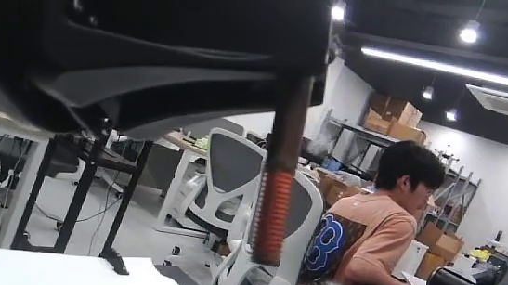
Looking at the picture, what's the actual width of the sleeve seen at [382, 250]?
A. 0.06 m
B. 0.04 m
C. 0.12 m
D. 0.08 m
Answer: C
Which is nearer in depth, the black-framed stand seen at [95, 157] or the sleeve seen at [382, 250]?
A. the sleeve
B. the black-framed stand
Answer: A
Depth of the cardboard box seen at [444, 245] from the viewer?
A. 6.73 m
B. 14.47 m
Answer: A
